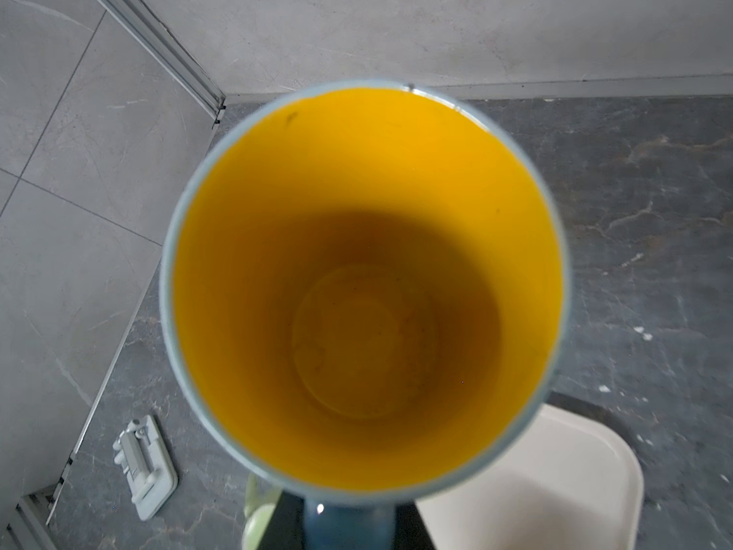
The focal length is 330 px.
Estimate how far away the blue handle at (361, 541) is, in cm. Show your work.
Real span ≈ 1.7 cm
Opposite edges: (304, 541), (393, 541)
Span in the image = 393 - 304 = 89 px
Distance = focal length * real span / span in the image = 330 * 1.7 / 89 = 6.3 cm
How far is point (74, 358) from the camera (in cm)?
55.9
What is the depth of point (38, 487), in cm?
55.7
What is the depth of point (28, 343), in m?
0.50
